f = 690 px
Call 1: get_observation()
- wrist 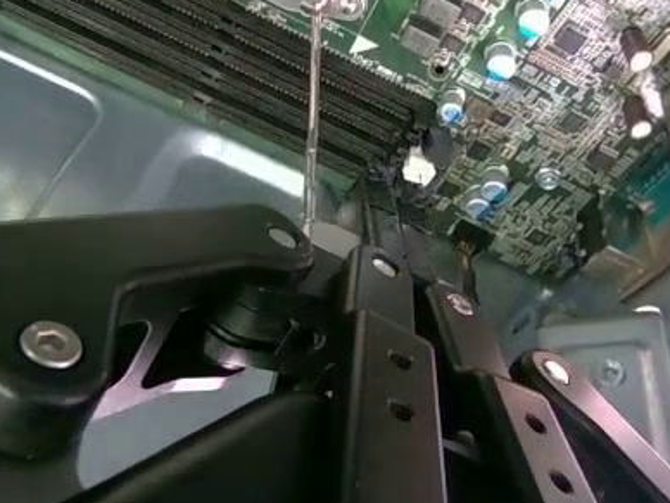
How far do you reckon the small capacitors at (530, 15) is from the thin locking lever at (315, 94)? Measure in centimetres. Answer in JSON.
{"result_cm": 6.4}

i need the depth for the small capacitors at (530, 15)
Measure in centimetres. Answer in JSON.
{"result_cm": 17.8}

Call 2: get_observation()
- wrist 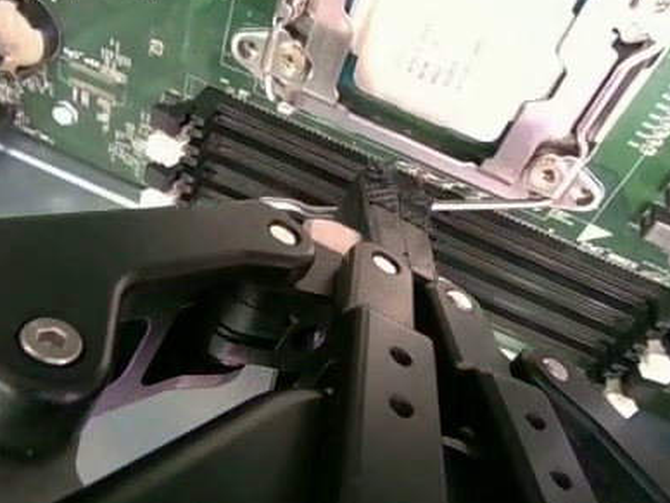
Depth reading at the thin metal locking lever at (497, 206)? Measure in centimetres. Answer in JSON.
{"result_cm": 18.6}

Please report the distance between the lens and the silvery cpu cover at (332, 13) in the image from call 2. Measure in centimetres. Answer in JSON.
{"result_cm": 15.8}

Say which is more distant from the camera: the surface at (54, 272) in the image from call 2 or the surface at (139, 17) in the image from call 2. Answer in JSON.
{"result": "surface at (139, 17) in the image from call 2"}

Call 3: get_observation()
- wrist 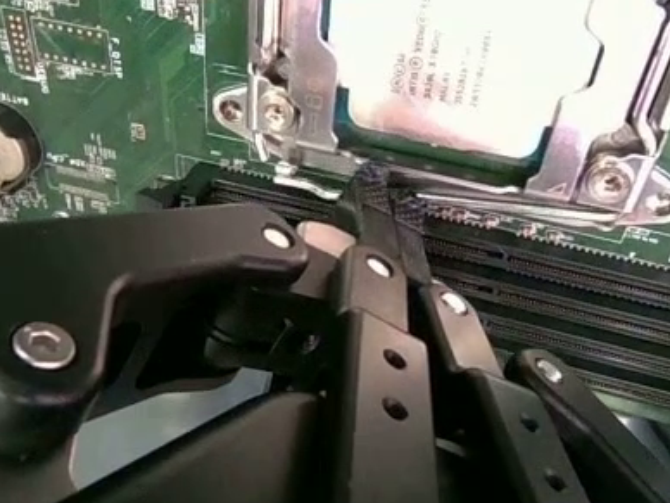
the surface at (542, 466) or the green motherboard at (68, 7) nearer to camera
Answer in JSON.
{"result": "surface at (542, 466)"}

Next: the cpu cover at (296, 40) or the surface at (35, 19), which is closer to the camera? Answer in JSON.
{"result": "cpu cover at (296, 40)"}

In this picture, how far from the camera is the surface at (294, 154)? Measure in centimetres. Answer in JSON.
{"result_cm": 15.3}

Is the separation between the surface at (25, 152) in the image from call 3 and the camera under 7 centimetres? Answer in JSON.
{"result": false}

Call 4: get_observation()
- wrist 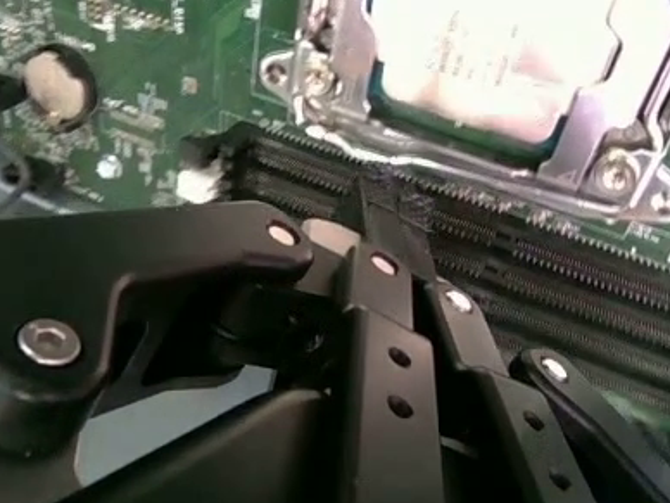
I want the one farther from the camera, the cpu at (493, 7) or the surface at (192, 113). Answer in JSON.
{"result": "surface at (192, 113)"}

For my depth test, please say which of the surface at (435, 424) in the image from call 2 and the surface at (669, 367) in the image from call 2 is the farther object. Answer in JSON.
{"result": "surface at (669, 367) in the image from call 2"}

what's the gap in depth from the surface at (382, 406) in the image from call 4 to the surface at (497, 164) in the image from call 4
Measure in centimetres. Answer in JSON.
{"result_cm": 7.4}

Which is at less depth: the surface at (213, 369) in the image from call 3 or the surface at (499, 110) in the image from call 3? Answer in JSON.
{"result": "surface at (213, 369) in the image from call 3"}

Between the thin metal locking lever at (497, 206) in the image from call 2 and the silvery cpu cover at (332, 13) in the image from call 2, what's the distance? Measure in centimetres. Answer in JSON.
{"result_cm": 6.8}

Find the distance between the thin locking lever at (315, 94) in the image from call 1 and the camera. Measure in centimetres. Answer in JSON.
{"result_cm": 20.6}

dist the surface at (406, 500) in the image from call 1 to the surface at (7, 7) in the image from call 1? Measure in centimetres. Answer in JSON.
{"result_cm": 20.3}

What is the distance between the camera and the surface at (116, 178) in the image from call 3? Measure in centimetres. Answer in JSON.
{"result_cm": 17.8}

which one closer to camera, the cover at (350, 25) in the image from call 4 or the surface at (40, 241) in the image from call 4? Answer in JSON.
{"result": "surface at (40, 241) in the image from call 4"}

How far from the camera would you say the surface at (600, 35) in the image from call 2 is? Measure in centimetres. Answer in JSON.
{"result_cm": 14.5}

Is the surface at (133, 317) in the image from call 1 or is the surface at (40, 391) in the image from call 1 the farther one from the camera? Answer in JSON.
{"result": "surface at (133, 317) in the image from call 1"}

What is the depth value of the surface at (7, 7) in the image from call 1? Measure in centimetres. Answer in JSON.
{"result_cm": 20.9}

